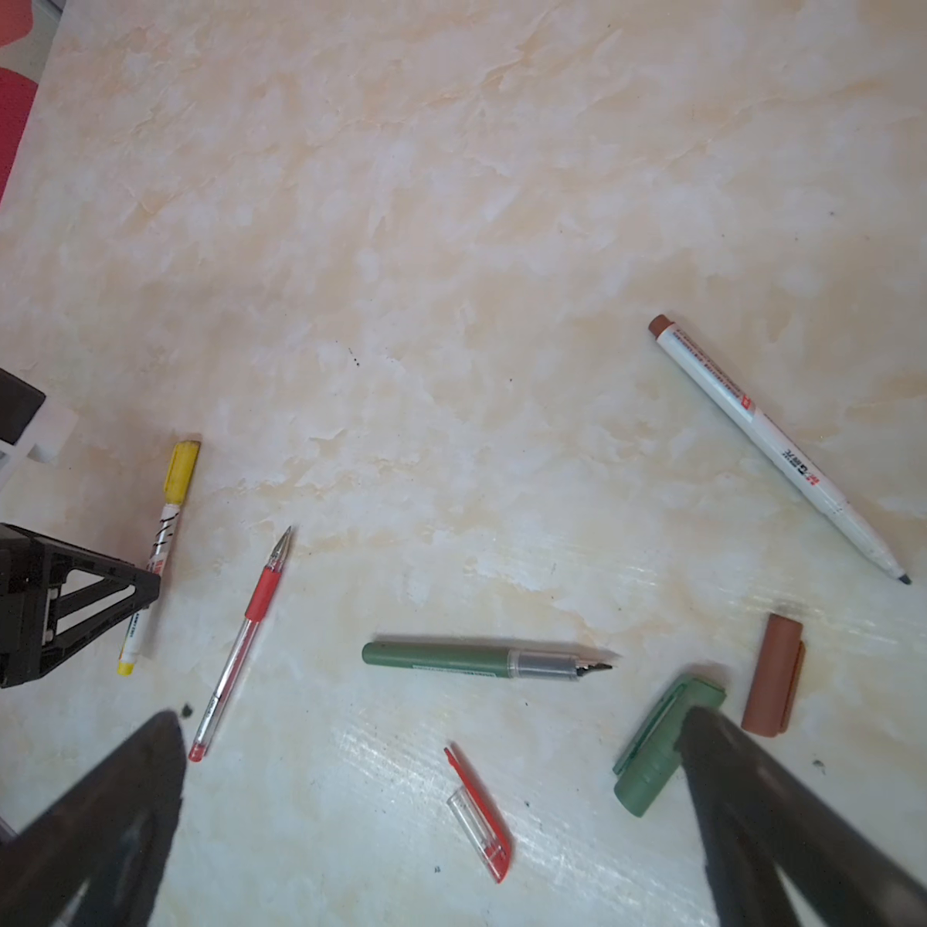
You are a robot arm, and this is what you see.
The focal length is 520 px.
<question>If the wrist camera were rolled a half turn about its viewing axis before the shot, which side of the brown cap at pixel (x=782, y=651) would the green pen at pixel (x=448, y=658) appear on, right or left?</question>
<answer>right</answer>
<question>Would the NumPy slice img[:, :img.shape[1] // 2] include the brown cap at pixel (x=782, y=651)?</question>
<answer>no</answer>
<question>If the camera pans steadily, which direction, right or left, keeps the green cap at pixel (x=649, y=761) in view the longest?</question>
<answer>right</answer>
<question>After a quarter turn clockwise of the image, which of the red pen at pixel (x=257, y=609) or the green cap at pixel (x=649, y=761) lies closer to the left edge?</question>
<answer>the green cap</answer>
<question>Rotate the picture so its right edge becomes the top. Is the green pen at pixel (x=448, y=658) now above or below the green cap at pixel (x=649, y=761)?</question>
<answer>below</answer>
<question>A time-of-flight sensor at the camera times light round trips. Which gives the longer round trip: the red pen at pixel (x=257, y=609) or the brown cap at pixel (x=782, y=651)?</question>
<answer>the red pen</answer>
